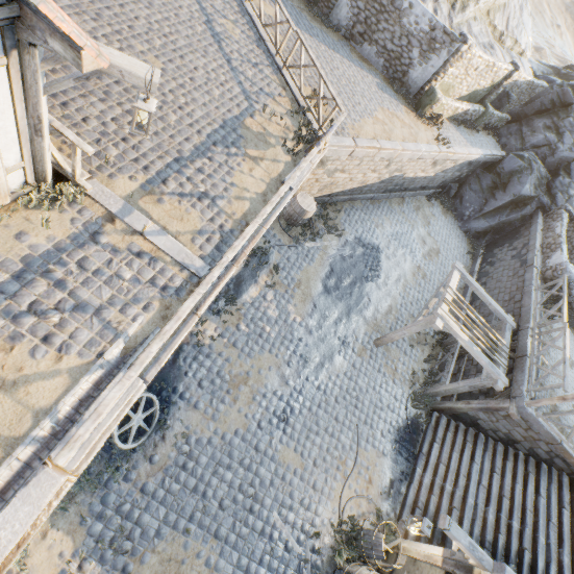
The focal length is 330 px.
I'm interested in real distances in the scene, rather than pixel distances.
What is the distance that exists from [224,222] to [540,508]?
40.6 ft

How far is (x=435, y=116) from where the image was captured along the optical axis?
16.5m

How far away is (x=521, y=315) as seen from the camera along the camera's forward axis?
43.4ft

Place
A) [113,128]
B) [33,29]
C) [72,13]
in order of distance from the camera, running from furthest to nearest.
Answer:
[72,13], [113,128], [33,29]

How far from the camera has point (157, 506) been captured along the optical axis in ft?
24.8

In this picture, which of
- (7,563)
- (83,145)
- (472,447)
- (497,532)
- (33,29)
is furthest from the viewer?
(472,447)

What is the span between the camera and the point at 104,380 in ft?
16.8

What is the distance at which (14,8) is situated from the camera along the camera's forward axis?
336cm

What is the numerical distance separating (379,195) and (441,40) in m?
7.05

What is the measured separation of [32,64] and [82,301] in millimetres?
3303

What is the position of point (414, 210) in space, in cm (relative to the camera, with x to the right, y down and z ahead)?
(714, -430, 1852)

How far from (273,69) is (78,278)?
9.87 meters

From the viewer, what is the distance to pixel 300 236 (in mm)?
13227

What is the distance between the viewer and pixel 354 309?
13022 mm

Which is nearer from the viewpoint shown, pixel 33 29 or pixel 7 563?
pixel 33 29

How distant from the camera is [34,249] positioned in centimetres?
538

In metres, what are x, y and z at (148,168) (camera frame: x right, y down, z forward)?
(-2.99, -2.57, 7.09)

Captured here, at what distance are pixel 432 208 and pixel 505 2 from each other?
16261 millimetres

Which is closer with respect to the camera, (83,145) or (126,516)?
(83,145)

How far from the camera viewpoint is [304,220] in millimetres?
12849

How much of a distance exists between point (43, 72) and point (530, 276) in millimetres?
17580

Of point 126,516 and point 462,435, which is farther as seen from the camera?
point 462,435

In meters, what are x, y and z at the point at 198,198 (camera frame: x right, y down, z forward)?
(-1.99, -2.00, 7.41)
